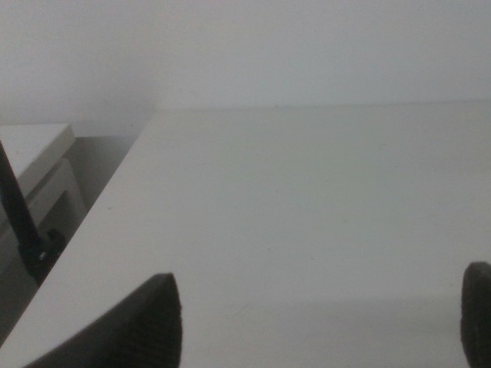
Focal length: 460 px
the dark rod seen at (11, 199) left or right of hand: left
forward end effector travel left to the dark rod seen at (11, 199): 27.4 cm
